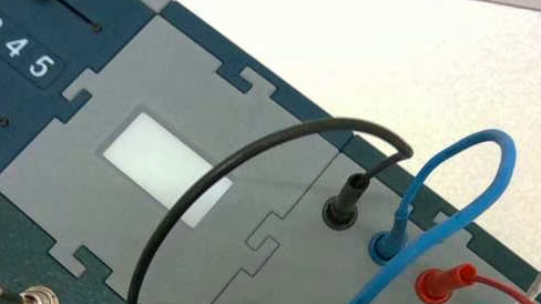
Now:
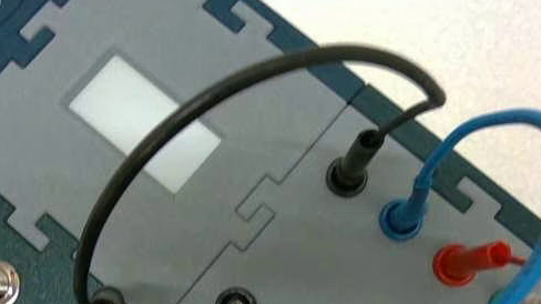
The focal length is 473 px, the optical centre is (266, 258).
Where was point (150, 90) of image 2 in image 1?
[171, 141]
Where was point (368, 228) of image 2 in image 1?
[359, 255]
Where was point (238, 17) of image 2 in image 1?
[246, 80]
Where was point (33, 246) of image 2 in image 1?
[72, 274]
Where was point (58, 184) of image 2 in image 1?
[93, 220]
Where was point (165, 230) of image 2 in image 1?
[185, 259]
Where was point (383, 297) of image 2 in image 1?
out of view
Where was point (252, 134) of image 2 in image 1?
[259, 177]
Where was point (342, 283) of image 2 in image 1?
[337, 303]
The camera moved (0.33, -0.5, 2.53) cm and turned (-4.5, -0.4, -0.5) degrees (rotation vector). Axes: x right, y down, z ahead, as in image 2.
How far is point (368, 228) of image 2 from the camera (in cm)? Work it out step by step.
Same point in image 1: (359, 255)
Lens distortion: small
Without the rotation = (359, 255) rotated by (4.5, 0.4, 0.5) degrees = (363, 219)
Disparity in y = 219 − 228 = -9 px, too small to triangulate
Depth by eye ≈ 15.4 cm
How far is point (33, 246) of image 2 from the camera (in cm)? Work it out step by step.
Same point in image 1: (72, 274)
Lens distortion: small
Without the rotation = (72, 274) rotated by (4.5, 0.4, 0.5) degrees = (76, 235)
Disparity in x = 76 − 33 = 43 px
Pixels from centre = 76 − 266 = -190 px
Depth = (focal length × move right − pixels from centre × move ahead) ÷ disparity = (473 × 0.33 − (-190) × 2.53) ÷ 43 = (156.09 − (-480.7)) ÷ 43 = 636.79 ÷ 43 = 14.8 cm
